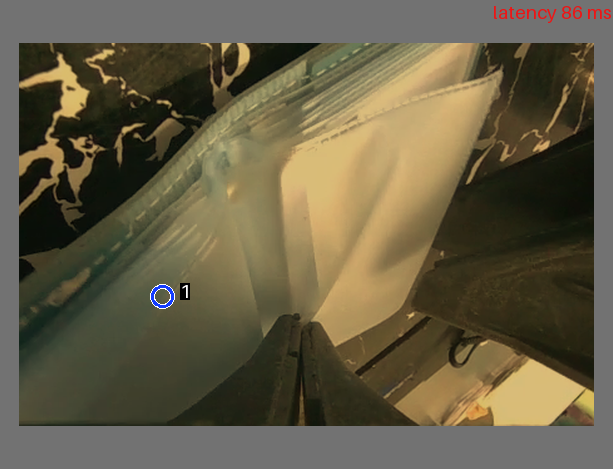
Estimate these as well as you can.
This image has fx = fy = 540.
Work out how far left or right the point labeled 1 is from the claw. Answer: 2.9 cm left.
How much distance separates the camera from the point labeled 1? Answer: Looks like 11.7 cm.
